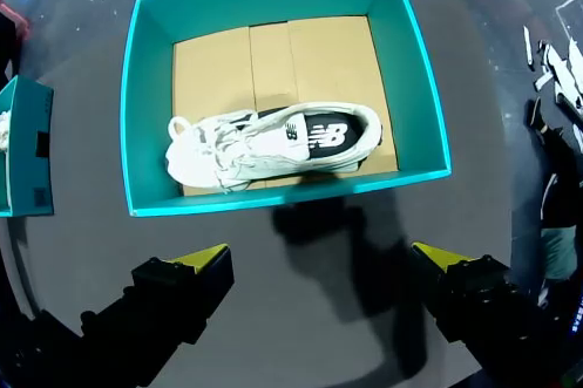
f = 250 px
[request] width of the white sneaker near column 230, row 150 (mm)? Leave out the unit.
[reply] 71
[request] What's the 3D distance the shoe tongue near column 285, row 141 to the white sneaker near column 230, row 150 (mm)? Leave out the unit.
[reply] 69
